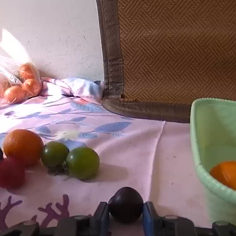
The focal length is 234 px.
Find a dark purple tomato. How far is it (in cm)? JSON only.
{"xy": [126, 205], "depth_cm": 13.3}
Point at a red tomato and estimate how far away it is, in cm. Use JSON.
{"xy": [9, 172], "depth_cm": 17.9}
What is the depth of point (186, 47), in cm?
34.2
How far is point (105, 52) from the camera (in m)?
0.39
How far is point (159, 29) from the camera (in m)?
0.34
